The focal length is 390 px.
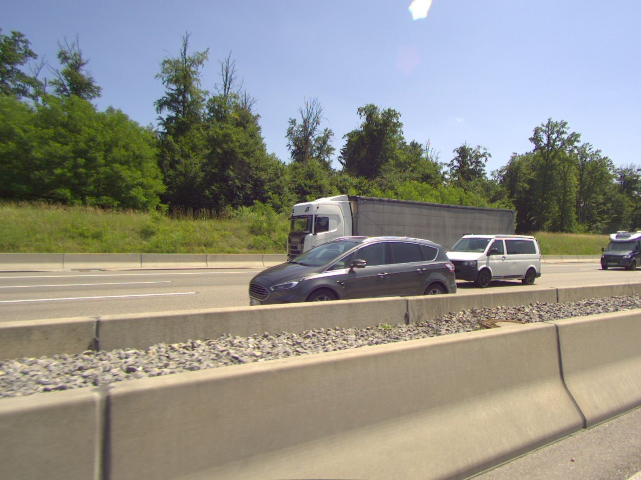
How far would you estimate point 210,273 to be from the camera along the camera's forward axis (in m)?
17.5

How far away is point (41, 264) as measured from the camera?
19.0 m

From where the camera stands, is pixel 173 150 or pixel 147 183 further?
pixel 173 150

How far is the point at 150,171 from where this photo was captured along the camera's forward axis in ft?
123

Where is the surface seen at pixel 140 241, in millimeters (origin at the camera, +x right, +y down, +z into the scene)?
(-11463, 119, 25155)

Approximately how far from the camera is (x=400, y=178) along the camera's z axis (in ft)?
209

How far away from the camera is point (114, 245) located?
24047 millimetres

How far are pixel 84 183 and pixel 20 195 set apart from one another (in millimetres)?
4552

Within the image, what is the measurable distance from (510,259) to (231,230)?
20.4 m

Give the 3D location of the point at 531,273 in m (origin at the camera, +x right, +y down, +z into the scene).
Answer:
(8.92, 1.38, 16.61)

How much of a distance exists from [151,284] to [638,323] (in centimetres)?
1261

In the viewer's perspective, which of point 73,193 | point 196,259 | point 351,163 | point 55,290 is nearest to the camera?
point 55,290

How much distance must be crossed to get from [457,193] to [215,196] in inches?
1262

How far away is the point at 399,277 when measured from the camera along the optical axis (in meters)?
8.08

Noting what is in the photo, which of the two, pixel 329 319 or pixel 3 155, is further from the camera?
pixel 3 155

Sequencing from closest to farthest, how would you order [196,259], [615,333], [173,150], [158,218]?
[615,333]
[196,259]
[158,218]
[173,150]

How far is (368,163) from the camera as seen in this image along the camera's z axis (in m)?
74.1

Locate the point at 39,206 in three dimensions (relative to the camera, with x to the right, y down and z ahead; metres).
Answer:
(-20.51, -2.38, 28.86)

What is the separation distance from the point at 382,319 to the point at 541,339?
1851 millimetres

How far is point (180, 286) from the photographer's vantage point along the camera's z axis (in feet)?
41.1

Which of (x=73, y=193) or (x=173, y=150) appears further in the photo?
(x=173, y=150)

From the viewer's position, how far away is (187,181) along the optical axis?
46160 millimetres

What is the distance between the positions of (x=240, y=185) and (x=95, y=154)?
15930 mm
